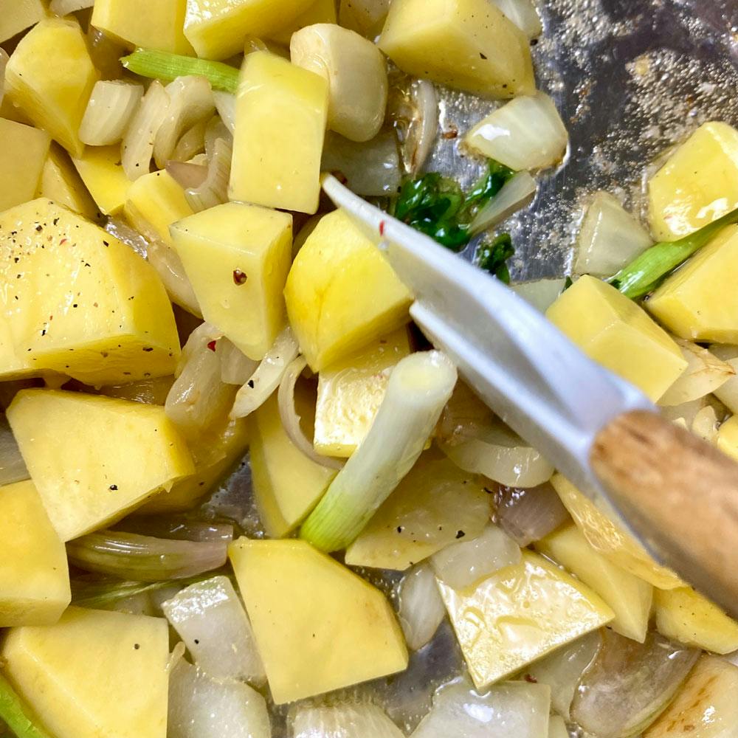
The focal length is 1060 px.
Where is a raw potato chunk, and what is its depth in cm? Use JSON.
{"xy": [94, 455], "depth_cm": 21.6}
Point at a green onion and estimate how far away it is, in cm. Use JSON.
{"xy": [384, 450], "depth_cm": 20.7}
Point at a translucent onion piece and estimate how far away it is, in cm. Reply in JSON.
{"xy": [145, 556], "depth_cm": 22.4}
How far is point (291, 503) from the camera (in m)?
0.225
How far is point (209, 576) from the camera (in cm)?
23.1
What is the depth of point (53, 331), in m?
0.211
